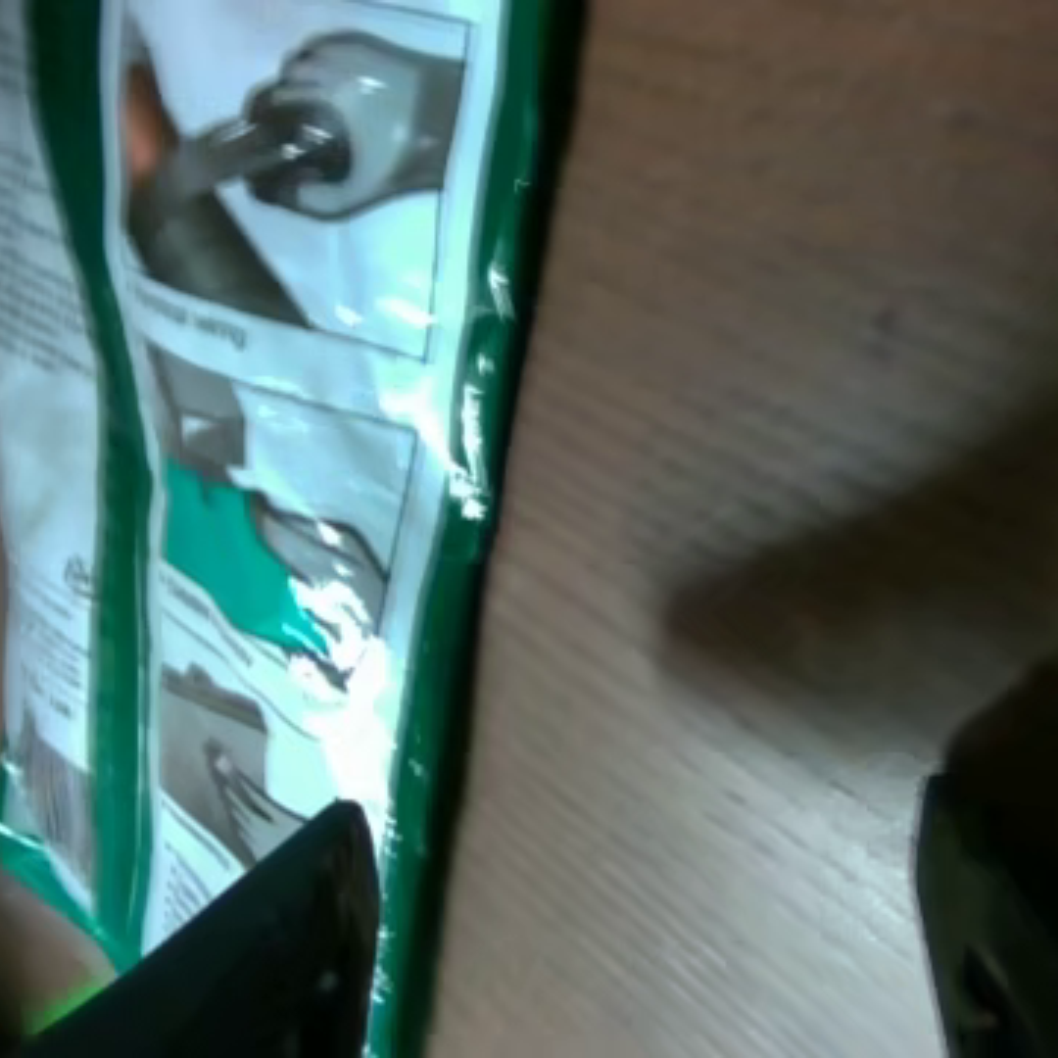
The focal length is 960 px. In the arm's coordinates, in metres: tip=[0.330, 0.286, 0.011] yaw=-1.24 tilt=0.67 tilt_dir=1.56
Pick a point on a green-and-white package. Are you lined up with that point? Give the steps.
Green-and-white package: pixel (257, 163)
Going straight down, the gripper lands at: (732, 790)
Offset right in the picture ≈ -0.057 m
Offset up in the picture ≈ 0.071 m
Picture right, in the arm's axes = (cos(yaw), sin(yaw)) = (cos(-1.24), sin(-1.24)) = (0.325, -0.946)
Picture up, in the arm's axes = (-sin(yaw), cos(yaw)) = (0.946, 0.325)
Move = offset right × picture right + offset up × picture up = -0.057 × (0.325, -0.946) + 0.071 × (0.946, 0.325) = (0.049, 0.077) m
Goal = tip + move = (0.330, 0.286) + (0.049, 0.077) = (0.379, 0.363) m
Length of the move = √(0.049² + 0.077²) = 0.091 m
Lined up (within 0.02 m)? 0.091 ≥ 0.02, so no
